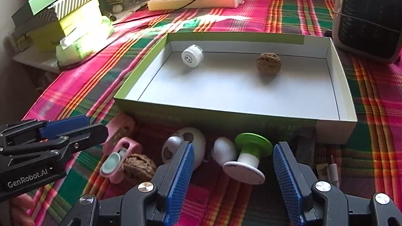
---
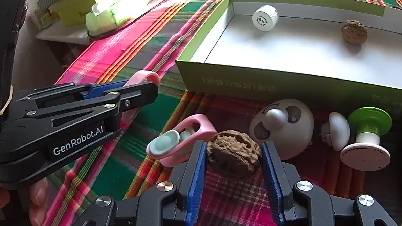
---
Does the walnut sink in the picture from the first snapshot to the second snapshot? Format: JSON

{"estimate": "yes"}

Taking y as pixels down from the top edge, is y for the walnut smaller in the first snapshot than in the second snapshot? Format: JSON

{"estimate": "yes"}

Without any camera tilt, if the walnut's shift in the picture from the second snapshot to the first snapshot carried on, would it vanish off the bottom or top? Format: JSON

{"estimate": "top"}

